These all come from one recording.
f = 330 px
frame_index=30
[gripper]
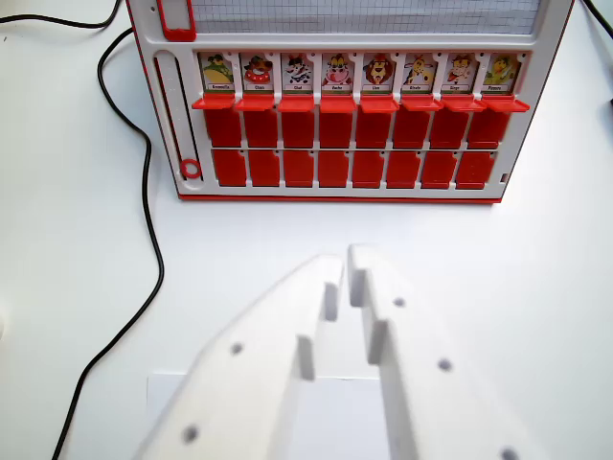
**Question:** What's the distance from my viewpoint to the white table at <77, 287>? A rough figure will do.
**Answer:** 29 cm

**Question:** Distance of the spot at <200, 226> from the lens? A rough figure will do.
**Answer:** 31 cm

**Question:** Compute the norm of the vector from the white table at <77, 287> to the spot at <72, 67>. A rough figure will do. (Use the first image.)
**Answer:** 24 cm

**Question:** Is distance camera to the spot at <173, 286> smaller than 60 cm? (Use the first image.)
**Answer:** yep

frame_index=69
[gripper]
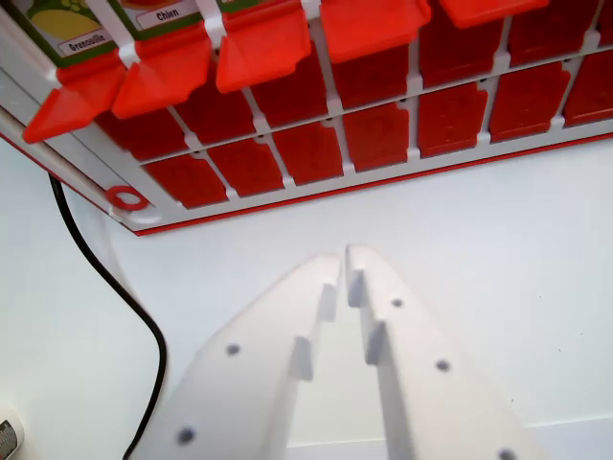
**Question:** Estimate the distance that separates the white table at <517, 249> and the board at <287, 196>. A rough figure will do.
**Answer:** 12 cm

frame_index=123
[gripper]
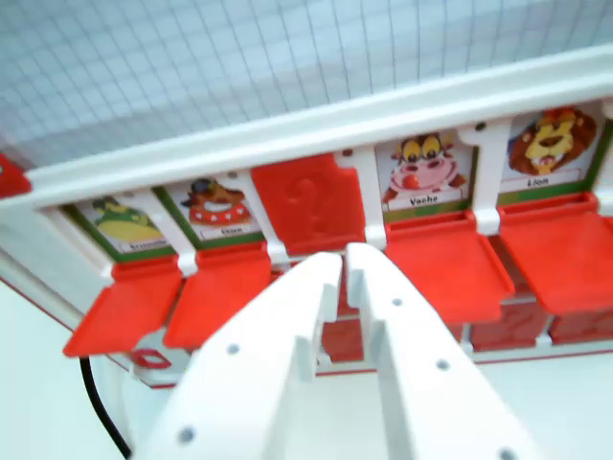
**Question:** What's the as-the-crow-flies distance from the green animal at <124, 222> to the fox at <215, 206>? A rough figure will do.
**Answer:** 3 cm

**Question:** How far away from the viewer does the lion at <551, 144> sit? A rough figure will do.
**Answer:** 8 cm

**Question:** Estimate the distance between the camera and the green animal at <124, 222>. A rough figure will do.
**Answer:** 11 cm

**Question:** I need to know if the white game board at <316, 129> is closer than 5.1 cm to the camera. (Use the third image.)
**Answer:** nope

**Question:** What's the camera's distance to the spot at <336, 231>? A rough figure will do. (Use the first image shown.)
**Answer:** 31 cm

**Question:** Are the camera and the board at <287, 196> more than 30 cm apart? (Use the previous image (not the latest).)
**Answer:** nope

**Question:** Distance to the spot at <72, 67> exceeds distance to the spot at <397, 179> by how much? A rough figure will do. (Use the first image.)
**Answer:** 6 cm

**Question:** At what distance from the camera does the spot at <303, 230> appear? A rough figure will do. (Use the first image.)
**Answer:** 31 cm

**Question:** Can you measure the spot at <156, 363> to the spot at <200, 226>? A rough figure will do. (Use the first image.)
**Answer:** 12 cm

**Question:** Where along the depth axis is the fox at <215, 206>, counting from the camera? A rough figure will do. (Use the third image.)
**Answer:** 10 cm

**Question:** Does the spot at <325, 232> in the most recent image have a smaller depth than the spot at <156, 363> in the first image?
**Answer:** yep

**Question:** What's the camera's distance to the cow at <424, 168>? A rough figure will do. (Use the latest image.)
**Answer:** 9 cm

